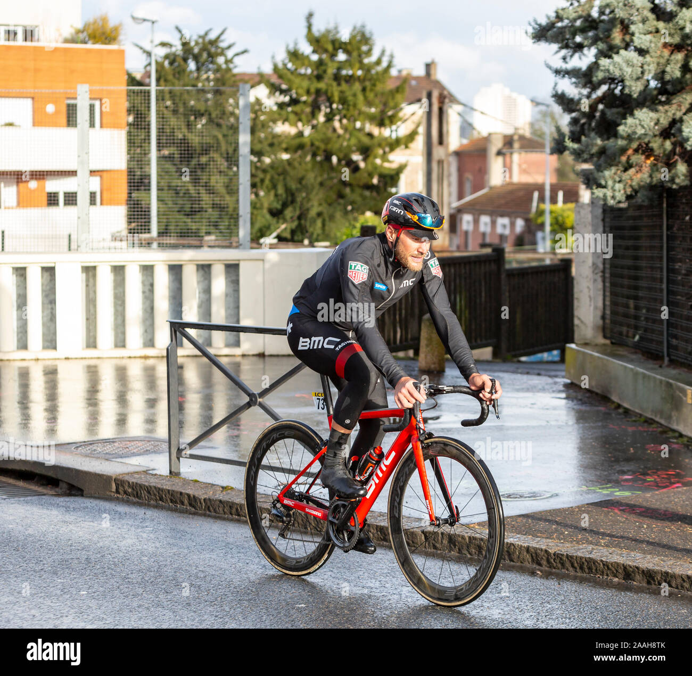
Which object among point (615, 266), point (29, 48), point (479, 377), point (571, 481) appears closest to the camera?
point (479, 377)

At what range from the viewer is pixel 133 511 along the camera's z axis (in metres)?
6.95

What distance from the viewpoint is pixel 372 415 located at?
16.8 ft

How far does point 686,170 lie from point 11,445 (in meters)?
6.11

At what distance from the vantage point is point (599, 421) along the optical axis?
9719 mm

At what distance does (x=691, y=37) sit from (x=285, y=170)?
1454 inches

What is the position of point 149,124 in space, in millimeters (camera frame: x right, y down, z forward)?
(-2526, -2738, 14039)

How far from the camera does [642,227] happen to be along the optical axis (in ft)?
35.7

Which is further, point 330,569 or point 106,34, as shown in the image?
point 106,34

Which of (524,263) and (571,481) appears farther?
(524,263)

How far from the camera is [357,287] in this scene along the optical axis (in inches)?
193

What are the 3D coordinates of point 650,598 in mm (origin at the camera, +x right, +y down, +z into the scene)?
(1413, 1210, 5078)

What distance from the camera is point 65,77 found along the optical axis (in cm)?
4959

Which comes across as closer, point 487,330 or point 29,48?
point 487,330

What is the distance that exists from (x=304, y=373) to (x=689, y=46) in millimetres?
5788

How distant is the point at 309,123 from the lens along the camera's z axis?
53406 millimetres

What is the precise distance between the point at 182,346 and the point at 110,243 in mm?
1603

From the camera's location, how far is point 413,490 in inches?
196

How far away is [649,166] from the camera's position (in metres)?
9.85

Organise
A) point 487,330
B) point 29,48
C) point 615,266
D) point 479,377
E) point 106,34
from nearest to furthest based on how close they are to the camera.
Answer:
point 479,377 < point 615,266 < point 487,330 < point 29,48 < point 106,34

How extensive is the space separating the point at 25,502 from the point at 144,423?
7.53 feet

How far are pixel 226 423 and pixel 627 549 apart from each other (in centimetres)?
289

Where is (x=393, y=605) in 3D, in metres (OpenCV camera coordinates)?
(0.22, 1.22, 5.00)
